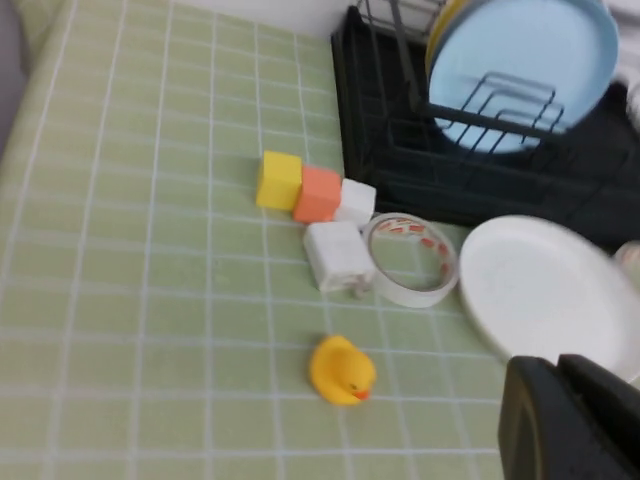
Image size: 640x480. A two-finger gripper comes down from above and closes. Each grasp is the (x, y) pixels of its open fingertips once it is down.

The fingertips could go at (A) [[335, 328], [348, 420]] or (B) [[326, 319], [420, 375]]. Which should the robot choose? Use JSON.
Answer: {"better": "A", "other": "misses"}

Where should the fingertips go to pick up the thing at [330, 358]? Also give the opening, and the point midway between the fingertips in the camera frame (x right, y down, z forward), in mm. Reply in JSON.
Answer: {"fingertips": [[291, 343], [387, 408]], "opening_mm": 85, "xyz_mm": [17, 94, 448]}

